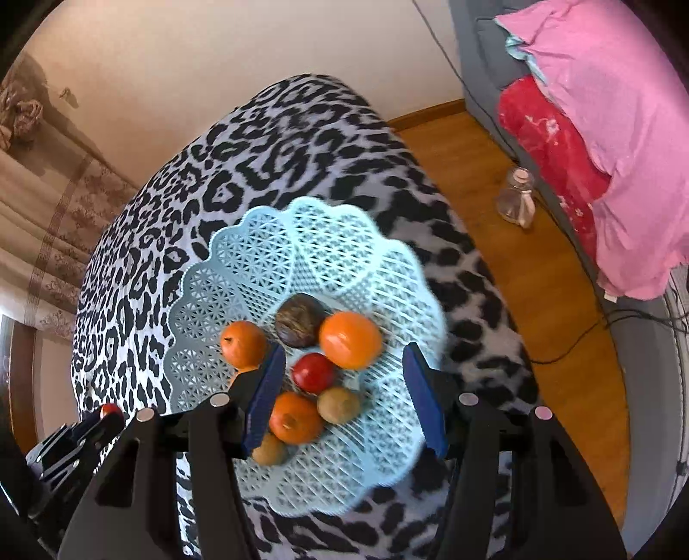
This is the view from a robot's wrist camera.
**Give the depth of the point at (x=408, y=82) relative to the camera.**
924 mm

**In this photo, does the point at (x=361, y=107) lie less than 200 mm from the point the shot was taken from?**
no

**Say whether the point at (x=510, y=370) is located less than 200 mm from the camera that shot this.**
yes

**In this picture, how far from the camera is the point at (x=546, y=165)?**
667 mm

